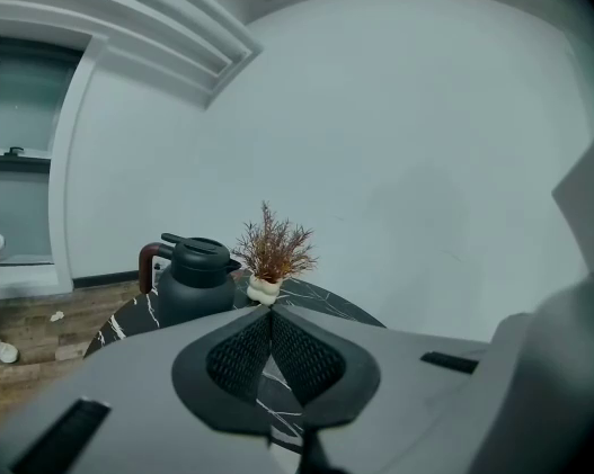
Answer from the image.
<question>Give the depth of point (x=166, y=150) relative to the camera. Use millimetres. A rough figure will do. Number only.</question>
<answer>966</answer>
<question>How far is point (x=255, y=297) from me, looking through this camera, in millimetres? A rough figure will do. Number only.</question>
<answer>489</answer>
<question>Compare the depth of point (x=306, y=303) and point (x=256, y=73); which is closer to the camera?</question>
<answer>point (x=306, y=303)</answer>
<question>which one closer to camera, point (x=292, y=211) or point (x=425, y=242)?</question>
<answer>point (x=425, y=242)</answer>
